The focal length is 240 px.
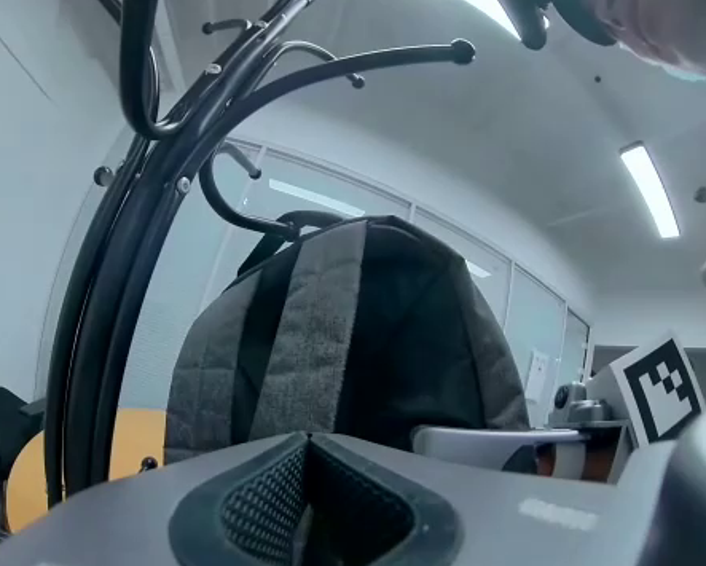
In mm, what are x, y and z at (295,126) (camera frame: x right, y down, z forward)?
(-341, -1062, 1477)

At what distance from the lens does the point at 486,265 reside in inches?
71.64

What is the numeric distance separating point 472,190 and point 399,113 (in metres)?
0.822

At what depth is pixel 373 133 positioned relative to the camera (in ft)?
5.482

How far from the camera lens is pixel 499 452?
10.5cm

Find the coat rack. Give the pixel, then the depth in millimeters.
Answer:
[118, 252], 102 millimeters

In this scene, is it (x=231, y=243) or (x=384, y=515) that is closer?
(x=384, y=515)

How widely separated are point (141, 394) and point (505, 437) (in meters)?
1.511

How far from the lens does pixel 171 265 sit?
107.0cm

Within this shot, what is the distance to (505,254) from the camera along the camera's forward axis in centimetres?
191.0

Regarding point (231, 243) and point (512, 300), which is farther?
point (512, 300)

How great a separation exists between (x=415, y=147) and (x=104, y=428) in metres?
2.123

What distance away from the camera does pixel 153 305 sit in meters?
0.998

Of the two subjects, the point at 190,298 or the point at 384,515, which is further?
the point at 190,298

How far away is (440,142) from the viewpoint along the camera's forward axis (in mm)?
1858

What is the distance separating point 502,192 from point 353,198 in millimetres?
1441

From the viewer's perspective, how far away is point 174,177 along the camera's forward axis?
0.409 feet

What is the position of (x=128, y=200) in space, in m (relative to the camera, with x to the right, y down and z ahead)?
(-0.133, -0.057, 0.107)

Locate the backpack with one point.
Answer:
(340, 340)
